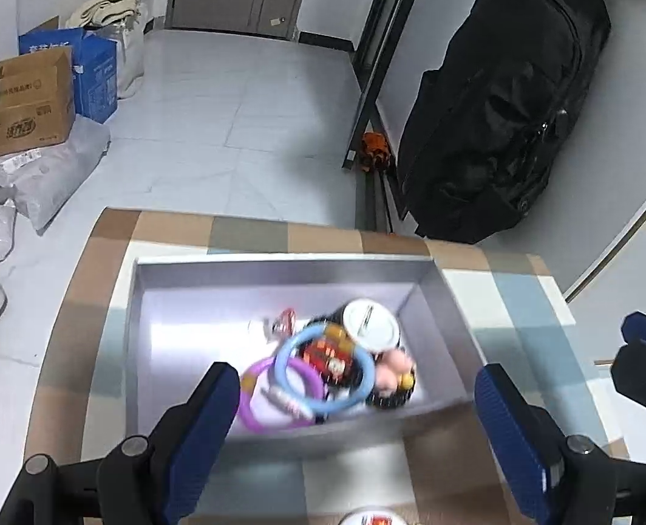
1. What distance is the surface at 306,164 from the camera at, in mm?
1143
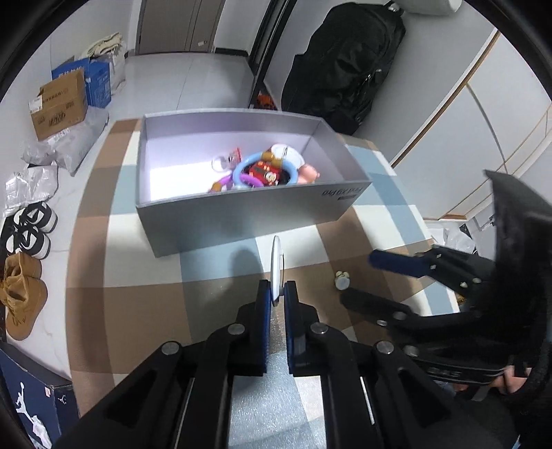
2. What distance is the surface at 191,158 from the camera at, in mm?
187
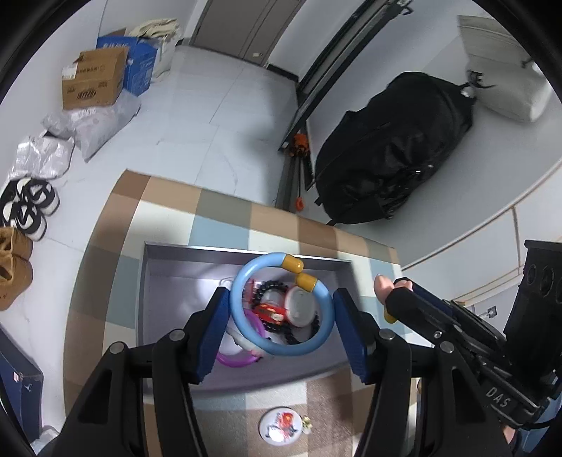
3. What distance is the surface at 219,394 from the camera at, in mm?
103
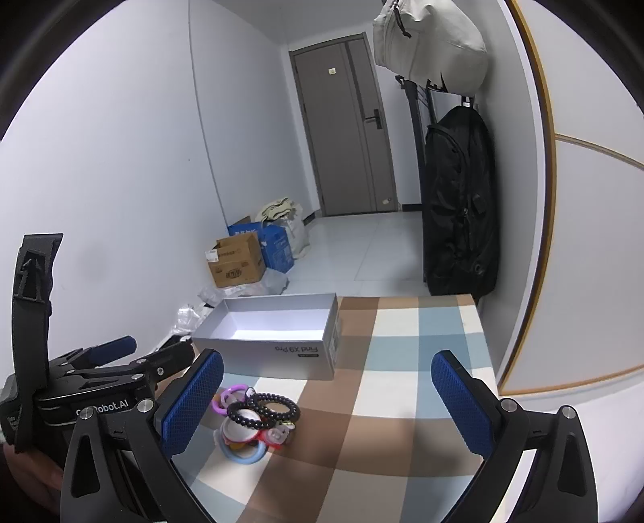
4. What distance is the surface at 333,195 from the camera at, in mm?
2604
